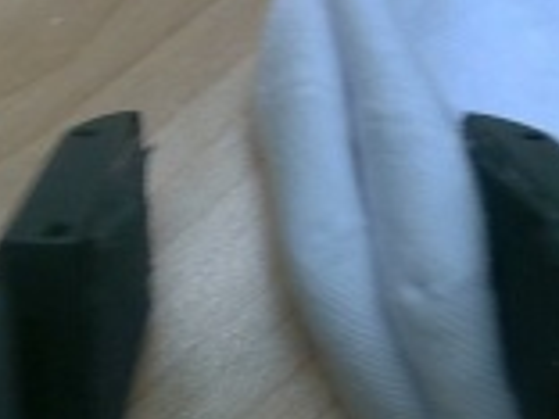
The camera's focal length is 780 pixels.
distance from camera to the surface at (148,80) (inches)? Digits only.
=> 4.9
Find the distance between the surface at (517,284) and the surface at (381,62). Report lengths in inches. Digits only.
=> 1.3
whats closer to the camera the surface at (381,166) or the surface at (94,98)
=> surface at (381,166)
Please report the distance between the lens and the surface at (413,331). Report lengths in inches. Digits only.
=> 3.5
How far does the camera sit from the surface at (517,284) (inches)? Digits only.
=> 3.3
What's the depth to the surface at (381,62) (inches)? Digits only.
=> 3.9
